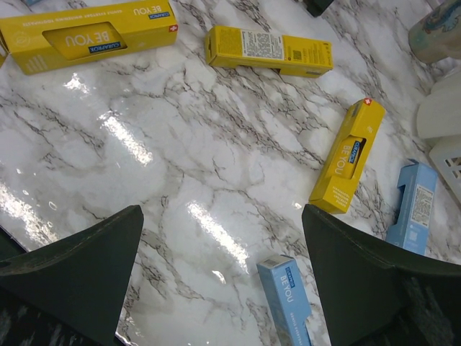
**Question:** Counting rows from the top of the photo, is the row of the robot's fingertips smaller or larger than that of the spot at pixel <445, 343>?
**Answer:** smaller

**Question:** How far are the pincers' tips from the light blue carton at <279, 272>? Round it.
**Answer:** 0.18 m

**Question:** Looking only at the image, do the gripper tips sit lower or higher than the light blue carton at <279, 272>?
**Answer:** higher

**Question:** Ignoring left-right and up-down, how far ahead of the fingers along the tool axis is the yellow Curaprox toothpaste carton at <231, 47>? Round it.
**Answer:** 0.24 m

